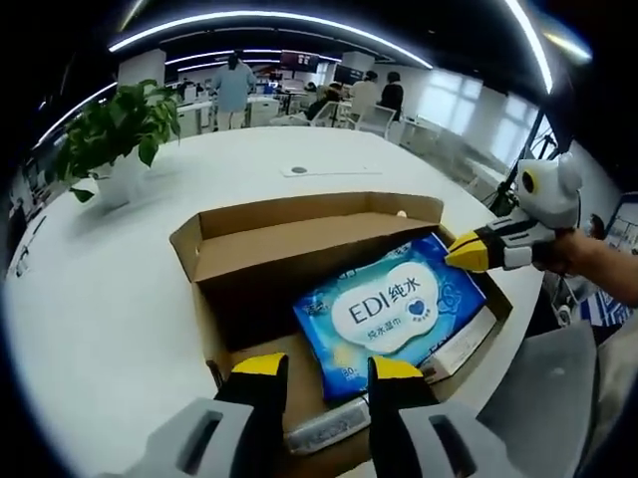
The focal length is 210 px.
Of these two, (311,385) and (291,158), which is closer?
(311,385)

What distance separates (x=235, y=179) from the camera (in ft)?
1.382

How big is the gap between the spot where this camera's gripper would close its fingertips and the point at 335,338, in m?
0.053

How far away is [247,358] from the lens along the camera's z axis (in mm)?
182

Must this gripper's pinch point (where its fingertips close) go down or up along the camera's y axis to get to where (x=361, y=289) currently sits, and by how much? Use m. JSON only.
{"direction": "up", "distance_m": 0.023}

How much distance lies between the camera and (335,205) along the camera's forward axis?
34.4 centimetres

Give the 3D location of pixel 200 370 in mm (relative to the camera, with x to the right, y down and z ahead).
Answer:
(-129, 112, 161)

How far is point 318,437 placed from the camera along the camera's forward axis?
12.0 cm

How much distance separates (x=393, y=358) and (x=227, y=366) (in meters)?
0.138

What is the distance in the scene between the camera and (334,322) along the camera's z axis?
181 millimetres

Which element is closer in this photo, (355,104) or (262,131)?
(262,131)

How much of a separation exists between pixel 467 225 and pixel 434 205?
311 mm

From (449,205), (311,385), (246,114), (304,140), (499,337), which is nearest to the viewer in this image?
(311,385)

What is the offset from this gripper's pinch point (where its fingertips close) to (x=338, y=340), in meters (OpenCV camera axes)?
(0.011, 0.019, 0.048)

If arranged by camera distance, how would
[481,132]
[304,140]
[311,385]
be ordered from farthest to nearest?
[481,132] → [304,140] → [311,385]

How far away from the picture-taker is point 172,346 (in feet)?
0.551

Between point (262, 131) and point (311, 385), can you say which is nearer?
point (311, 385)

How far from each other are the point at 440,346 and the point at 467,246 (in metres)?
0.103

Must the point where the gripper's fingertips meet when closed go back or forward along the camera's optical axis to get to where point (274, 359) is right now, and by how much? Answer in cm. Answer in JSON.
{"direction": "back", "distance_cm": 3.0}

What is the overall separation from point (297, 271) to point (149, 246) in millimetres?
277

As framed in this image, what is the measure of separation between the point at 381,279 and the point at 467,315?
0.319ft

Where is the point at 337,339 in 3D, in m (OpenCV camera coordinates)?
(0.007, 0.068, 0.173)

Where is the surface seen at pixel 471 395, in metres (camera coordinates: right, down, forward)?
(0.181, 0.173, 0.179)

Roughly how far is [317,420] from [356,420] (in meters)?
0.032

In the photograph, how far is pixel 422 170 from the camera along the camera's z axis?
0.729m

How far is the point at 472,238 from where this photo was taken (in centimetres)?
18.7

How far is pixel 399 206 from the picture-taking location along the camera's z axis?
32.3 cm
